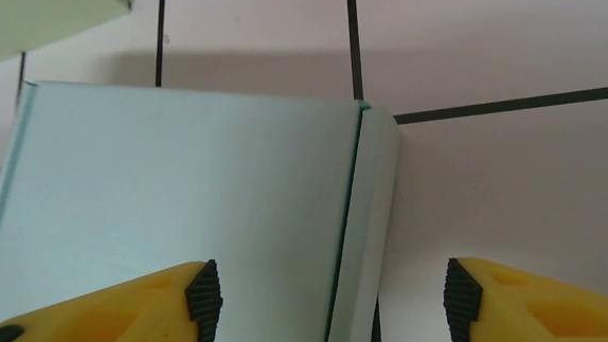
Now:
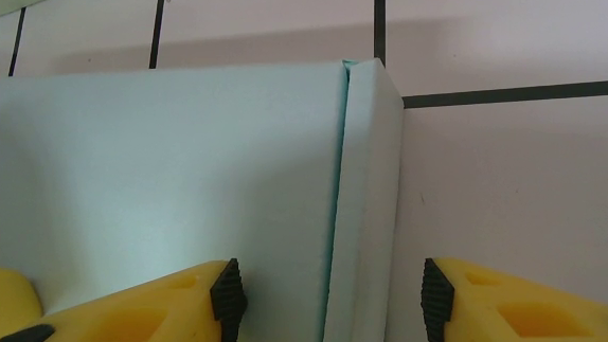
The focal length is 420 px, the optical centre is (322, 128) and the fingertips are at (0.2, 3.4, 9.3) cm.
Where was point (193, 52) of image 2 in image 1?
[193, 86]
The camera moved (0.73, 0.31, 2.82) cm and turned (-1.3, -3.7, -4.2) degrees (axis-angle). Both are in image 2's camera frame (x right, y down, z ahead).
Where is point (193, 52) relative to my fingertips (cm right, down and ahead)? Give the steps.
Match in image 1: (193, 86)
Lens distortion: small
Without the rotation = (193, 86) rotated by (1.3, 3.7, 4.2) degrees = (226, 69)
Disparity in x = 226 - 193 = 33 px
Pixels from centre = 226 - 322 = -96 px
Depth = (focal length * move right - pixels from centre * move ahead) / disparity = (420 * 0.73 - (-96) * 2.82) / 33 = (306.6 - (-270.72)) / 33 = 577.32 / 33 = 17.5 cm
Right of the camera = (x - centre x) * depth / focal length = (193 - 322) * 17.5 / 420 = -5.4 cm
Down from the camera = (y - centre y) * depth / focal length = (52 - 128) * 17.5 / 420 = -3.2 cm
From the fingertips = (right, down, depth) - fingertips = (-5.4, -3.2, 17.5) - (0.2, 3.4, 9.3) = (-5.6, -6.6, 8.2) cm
Is that point where the fingertips would close? no
